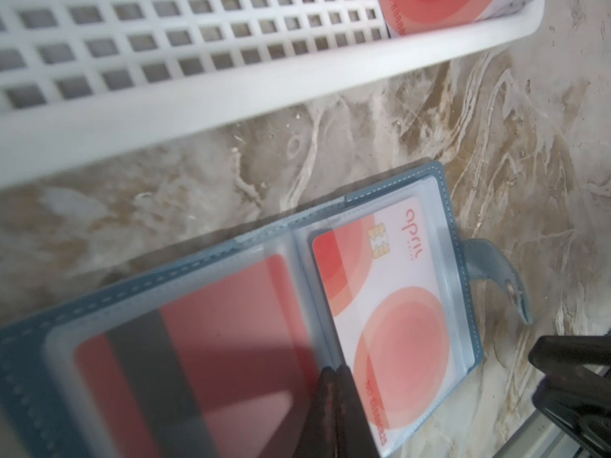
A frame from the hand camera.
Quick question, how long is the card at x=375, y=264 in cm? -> 8.6 centimeters
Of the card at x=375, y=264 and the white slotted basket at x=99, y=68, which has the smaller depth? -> The white slotted basket
